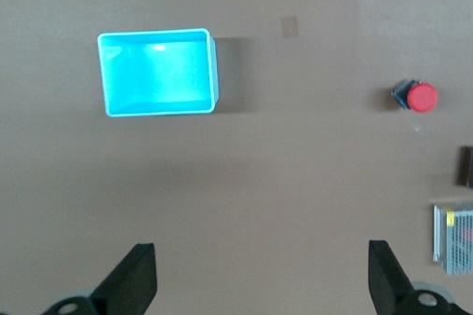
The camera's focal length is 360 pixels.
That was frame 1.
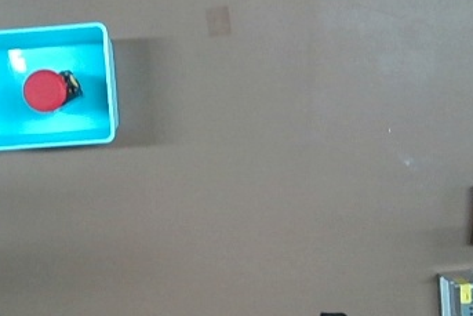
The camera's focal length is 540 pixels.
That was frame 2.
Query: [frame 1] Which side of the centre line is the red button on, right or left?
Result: right
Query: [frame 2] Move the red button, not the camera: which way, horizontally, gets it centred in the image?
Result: right
